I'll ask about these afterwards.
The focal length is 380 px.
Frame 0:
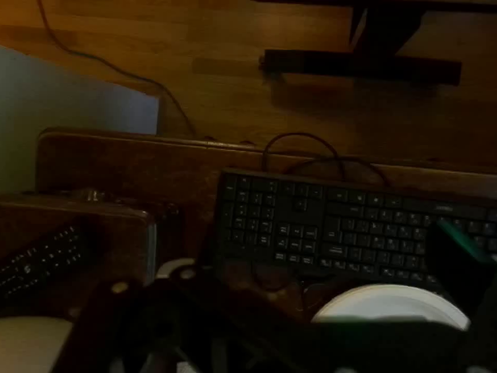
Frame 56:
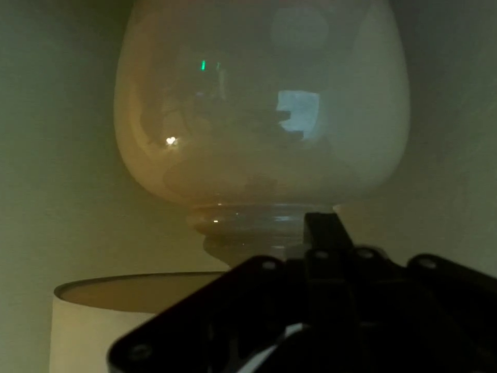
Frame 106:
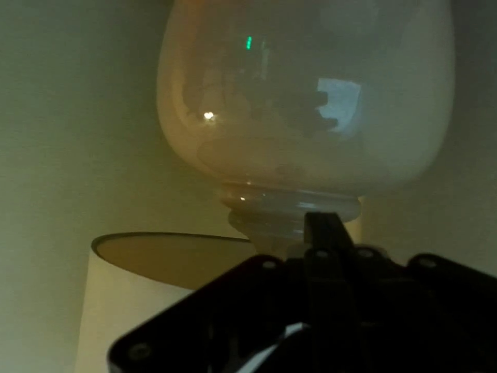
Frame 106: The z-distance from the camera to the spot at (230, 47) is 224 mm.
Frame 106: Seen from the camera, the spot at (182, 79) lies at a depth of 244 mm.
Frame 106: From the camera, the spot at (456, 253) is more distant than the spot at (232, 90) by 108 mm.
